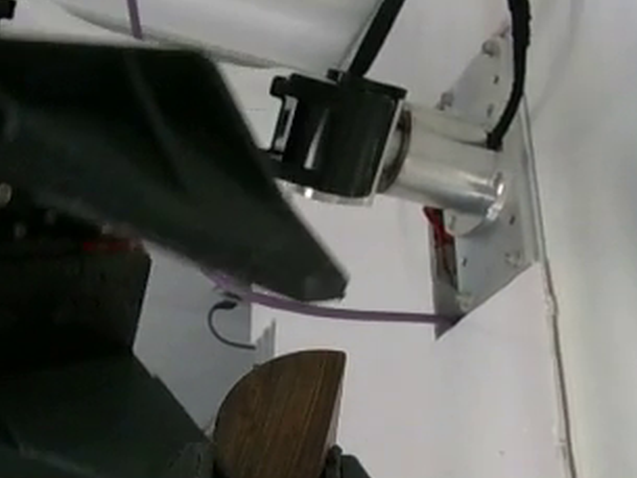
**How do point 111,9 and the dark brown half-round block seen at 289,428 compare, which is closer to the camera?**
The dark brown half-round block seen at 289,428

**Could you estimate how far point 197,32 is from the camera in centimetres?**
99.0 cm

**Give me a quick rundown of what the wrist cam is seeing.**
Dark gripper parts fill the left side, with a brown half-round piece at the bottom near the middle. Behind them, a silver and black cylindrical mechanism is mounted on a metal plate, with black and purple cables around it. The background is mostly plain white.

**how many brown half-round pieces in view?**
Just one

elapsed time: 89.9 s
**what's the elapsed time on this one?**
89.9 s

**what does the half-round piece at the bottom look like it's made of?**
It looks like wood, going by the brown grain.

